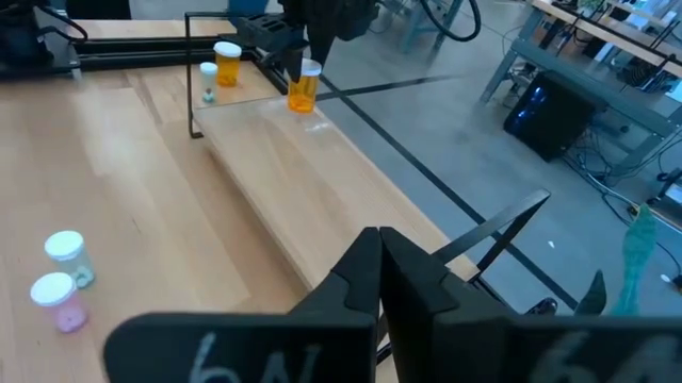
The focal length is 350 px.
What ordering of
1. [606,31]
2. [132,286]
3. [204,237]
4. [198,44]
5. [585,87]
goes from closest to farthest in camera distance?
[132,286]
[204,237]
[198,44]
[606,31]
[585,87]

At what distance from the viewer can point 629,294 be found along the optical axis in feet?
0.83

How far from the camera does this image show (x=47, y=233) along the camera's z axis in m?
0.36

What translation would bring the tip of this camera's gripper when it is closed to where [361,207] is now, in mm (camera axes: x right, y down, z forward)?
(17, 8, 335)

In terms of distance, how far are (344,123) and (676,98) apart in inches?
102.03

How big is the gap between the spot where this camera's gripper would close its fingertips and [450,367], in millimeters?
58

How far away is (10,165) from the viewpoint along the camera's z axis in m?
0.40

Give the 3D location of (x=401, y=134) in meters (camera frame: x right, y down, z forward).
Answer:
(0.411, -0.355, 2.318)

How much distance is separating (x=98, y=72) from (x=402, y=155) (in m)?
1.75

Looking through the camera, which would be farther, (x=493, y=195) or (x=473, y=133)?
(x=473, y=133)

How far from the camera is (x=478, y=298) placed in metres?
0.07

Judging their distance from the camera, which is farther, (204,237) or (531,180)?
(531,180)

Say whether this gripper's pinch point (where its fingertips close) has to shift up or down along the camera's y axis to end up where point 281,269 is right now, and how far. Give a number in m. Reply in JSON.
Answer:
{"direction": "down", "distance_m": 0.078}

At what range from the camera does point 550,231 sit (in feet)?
6.57

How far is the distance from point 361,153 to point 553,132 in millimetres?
2572

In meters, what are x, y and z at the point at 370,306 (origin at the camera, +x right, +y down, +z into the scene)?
(0.005, 0.021, 0.061)

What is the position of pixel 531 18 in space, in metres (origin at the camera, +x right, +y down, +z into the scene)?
(1.505, -1.329, 2.671)

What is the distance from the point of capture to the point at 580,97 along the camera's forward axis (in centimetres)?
238.6

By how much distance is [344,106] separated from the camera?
7.793ft

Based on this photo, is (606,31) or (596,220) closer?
(606,31)

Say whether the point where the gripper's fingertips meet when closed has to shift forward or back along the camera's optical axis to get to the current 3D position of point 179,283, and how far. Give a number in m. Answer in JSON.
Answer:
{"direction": "forward", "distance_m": 0.248}

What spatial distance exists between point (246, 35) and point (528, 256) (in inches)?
73.58

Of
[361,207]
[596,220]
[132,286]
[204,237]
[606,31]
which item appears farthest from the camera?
[596,220]

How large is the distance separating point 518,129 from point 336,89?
1.50 meters

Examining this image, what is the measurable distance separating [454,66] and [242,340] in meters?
3.89

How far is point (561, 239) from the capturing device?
1.98 m

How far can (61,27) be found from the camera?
59.5cm
